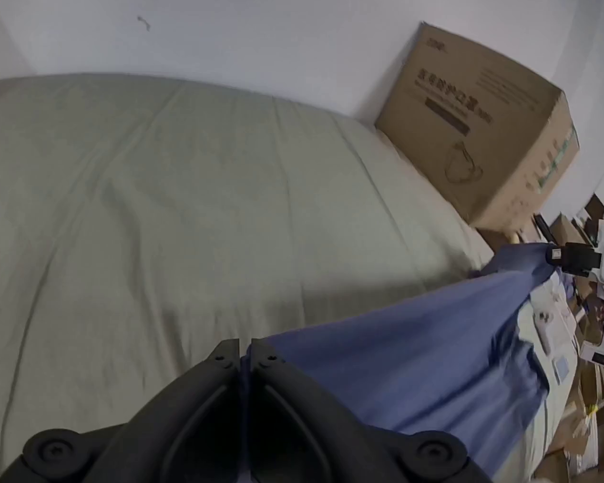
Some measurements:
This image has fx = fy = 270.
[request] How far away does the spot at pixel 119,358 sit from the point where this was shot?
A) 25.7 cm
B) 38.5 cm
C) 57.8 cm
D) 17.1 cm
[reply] D
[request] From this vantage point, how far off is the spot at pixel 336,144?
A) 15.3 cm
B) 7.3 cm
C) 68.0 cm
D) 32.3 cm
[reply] C
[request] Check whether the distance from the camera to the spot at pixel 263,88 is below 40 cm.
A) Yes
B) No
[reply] B
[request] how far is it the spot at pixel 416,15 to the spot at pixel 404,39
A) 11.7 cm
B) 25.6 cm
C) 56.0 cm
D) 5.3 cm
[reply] A
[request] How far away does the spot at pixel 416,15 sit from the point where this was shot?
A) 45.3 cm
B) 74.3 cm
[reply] B
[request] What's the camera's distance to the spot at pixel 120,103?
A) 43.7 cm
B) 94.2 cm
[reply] A
